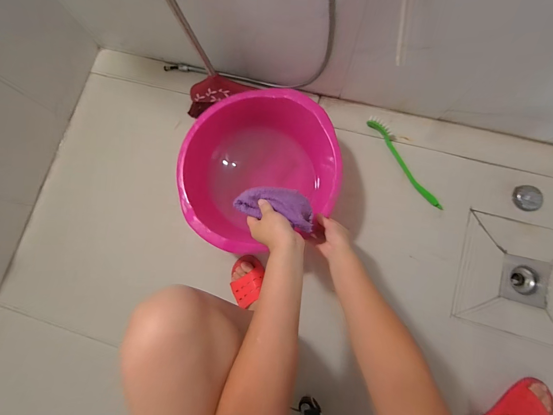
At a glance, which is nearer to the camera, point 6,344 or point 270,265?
point 270,265

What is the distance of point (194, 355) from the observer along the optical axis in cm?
31.6

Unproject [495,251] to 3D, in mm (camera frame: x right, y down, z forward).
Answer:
(637, 127, 777)

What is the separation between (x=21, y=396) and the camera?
2.912 feet

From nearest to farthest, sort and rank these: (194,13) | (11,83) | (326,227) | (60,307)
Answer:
(326,227)
(194,13)
(11,83)
(60,307)

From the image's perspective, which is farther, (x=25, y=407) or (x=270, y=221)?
(x=25, y=407)

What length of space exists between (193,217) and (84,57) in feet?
2.497

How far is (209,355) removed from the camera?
1.064 ft

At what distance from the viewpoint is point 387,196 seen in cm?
82.7

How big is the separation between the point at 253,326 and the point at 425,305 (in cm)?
62.1

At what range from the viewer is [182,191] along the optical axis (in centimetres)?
65.2

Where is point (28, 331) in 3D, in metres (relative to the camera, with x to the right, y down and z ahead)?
(-0.848, 0.424, 0.910)

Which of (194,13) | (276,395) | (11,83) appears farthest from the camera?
(11,83)

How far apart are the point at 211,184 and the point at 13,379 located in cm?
94.3

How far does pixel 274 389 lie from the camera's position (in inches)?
12.72

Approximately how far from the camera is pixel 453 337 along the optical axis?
74.4cm

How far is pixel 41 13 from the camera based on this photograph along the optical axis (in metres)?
0.781

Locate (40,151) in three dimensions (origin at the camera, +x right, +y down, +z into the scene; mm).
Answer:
(-763, -182, 864)

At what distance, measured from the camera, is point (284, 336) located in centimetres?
35.7

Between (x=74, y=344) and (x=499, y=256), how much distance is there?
1.462 meters

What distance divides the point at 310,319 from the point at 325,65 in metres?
0.728

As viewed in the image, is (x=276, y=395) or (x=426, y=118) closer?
(x=276, y=395)

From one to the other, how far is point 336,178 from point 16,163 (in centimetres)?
94.7
